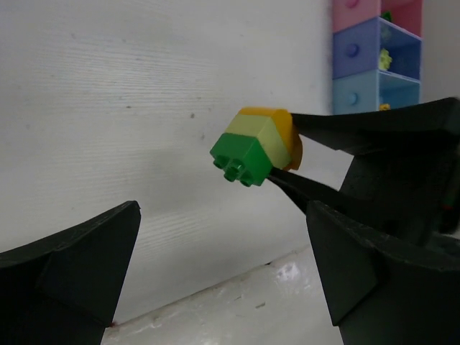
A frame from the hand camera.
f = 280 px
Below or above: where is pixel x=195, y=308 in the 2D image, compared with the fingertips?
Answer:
below
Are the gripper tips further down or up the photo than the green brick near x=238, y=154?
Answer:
down
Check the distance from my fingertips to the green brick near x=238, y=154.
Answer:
49 mm
